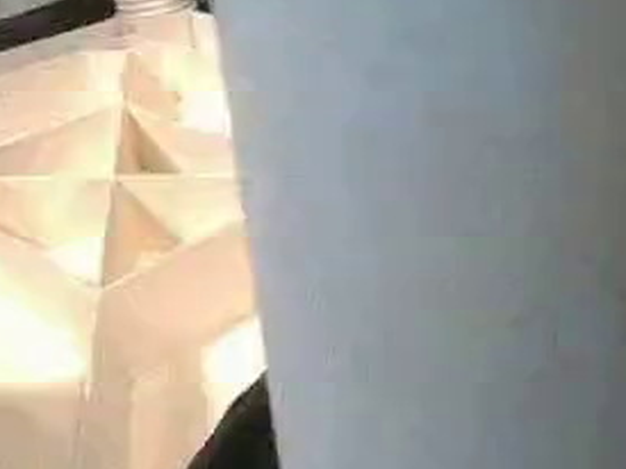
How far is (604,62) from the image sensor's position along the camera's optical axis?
0.040 m

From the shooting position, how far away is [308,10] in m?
0.047

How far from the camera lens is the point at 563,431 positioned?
0.161ft

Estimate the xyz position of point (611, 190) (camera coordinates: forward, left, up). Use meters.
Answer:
(0.042, -0.014, 0.002)

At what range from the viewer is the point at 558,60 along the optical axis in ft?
0.133

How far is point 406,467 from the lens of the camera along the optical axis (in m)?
0.056

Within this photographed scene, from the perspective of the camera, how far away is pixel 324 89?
4.8 cm

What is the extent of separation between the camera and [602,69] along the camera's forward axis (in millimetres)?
40

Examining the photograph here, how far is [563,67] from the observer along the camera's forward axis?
0.041 m

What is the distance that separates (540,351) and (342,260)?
1.3 cm

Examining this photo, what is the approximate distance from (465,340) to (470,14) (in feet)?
0.058

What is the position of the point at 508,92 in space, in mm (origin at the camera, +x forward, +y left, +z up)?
(42, -9, 7)

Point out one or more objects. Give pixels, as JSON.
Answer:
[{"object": "underside", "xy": [64, 199]}]
